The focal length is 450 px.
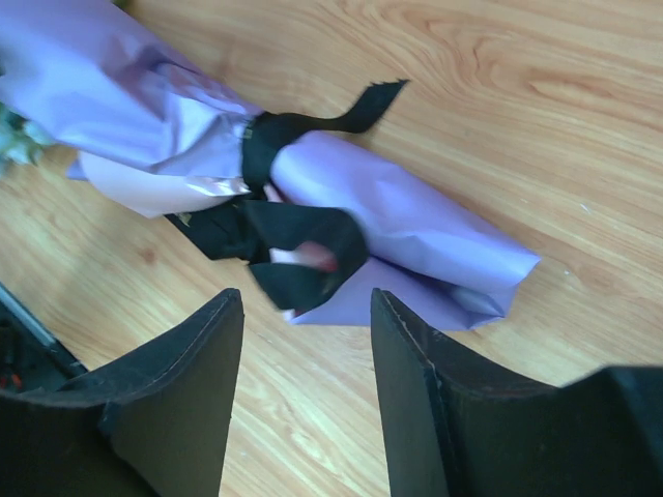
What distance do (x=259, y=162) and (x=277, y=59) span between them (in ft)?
0.472

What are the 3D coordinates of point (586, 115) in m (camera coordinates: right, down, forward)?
(0.155, -0.081, 0.276)

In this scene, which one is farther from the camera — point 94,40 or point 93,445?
point 94,40

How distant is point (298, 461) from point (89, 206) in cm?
29.5

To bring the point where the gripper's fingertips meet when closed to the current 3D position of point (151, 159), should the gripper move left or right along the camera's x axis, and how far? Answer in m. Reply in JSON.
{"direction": "left", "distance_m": 0.095}

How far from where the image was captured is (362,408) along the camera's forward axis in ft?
0.971

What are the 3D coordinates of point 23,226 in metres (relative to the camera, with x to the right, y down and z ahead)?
(-0.314, -0.023, 0.433)

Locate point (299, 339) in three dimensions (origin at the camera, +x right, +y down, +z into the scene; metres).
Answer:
(-0.023, 0.065, 0.317)

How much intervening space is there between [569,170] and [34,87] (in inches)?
12.45

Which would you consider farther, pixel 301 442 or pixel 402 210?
pixel 301 442

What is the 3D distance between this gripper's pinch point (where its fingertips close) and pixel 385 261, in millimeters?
102

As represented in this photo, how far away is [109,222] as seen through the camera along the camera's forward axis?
15.53 inches

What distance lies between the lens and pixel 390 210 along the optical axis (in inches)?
9.08

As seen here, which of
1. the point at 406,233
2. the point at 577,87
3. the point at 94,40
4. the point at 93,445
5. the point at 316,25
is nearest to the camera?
the point at 93,445

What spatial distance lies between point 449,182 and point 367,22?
0.142 meters

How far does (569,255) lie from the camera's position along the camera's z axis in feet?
0.882

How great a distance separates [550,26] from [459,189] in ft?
0.392

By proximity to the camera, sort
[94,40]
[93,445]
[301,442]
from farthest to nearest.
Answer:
[301,442], [94,40], [93,445]

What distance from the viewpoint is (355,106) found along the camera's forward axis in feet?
1.072

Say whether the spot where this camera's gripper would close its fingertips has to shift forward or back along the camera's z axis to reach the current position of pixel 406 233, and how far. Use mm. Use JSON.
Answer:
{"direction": "forward", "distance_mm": 75}

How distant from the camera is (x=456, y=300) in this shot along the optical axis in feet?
0.859

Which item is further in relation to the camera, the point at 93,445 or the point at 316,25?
the point at 316,25

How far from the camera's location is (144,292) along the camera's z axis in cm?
37.0

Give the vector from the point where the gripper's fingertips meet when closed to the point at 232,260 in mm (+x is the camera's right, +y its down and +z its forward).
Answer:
(-64, -8, 196)

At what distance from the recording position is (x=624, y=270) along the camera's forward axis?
0.259 m

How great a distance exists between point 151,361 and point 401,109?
0.275 m

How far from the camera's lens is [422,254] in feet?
0.744
